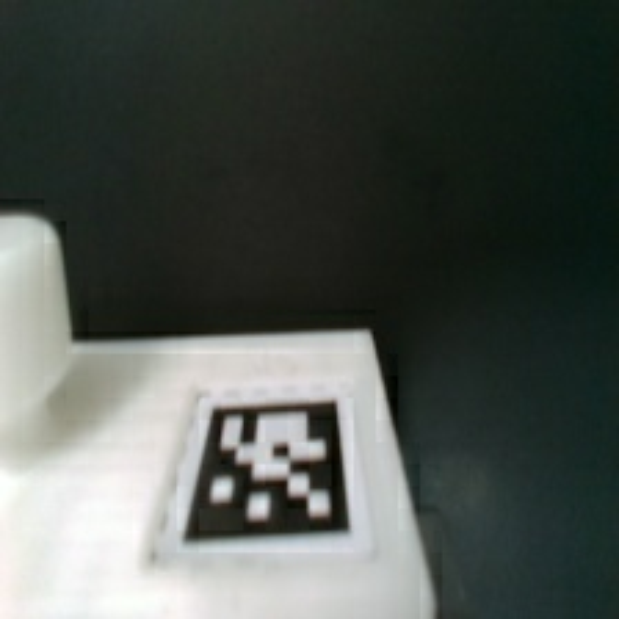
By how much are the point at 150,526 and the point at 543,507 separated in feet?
0.29

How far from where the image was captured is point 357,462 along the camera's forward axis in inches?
2.47

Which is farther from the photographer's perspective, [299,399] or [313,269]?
[313,269]

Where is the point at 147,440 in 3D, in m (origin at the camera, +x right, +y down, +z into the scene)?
(-0.025, 0.012, 0.066)

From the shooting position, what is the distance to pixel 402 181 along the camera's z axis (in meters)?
0.09

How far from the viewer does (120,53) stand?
85 millimetres

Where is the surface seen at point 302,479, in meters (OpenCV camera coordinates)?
(-0.002, 0.014, 0.060)

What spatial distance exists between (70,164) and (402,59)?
6.8cm

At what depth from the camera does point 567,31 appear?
0.280 feet

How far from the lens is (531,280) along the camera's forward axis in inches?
3.66

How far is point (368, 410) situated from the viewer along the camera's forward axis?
7.0 cm

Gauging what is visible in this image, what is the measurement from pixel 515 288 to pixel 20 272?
9.0 centimetres

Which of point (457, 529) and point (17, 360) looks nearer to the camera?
point (17, 360)

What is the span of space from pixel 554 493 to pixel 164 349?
0.09 meters

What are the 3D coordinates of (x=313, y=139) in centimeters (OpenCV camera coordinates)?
(0.0, -1.9, 8.8)

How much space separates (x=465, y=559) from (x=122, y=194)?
0.294 ft

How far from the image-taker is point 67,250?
0.09 m

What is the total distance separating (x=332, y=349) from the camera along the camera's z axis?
0.08 meters

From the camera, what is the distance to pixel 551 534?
0.10 meters

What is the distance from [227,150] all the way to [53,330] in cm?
3.7
